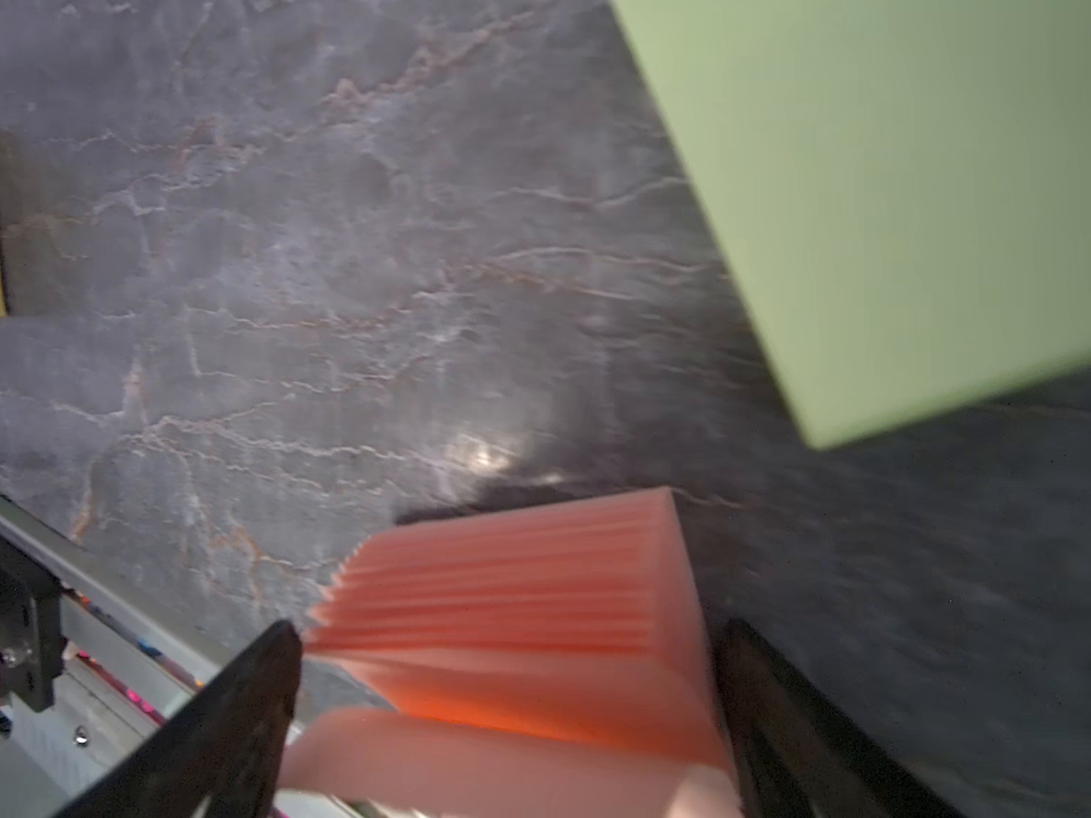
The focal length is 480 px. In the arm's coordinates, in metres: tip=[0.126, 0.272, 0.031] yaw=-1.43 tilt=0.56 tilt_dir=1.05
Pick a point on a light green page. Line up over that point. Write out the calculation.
Light green page: pixel (923, 127)
Spot straight below the gripper: (546, 596)
Offset right in the picture ≈ 0.059 m
Offset up in the picture ≈ 0.087 m
Picture right, in the arm's axes = (cos(yaw), sin(yaw)) = (cos(-1.43), sin(-1.43)) = (0.140, -0.990)
Picture up, in the arm's axes = (-sin(yaw), cos(yaw)) = (0.990, 0.140)
Move = offset right × picture right + offset up × picture up = 0.059 × (0.140, -0.990) + 0.087 × (0.990, 0.140) = (0.094, -0.046) m
Goal = tip + move = (0.126, 0.272) + (0.094, -0.046) = (0.220, 0.226) m
Length of the move = √(0.094² + (-0.046)²) = 0.105 m
Lined up before the move (within 0.02 m)? 0.105 ≥ 0.02, so no
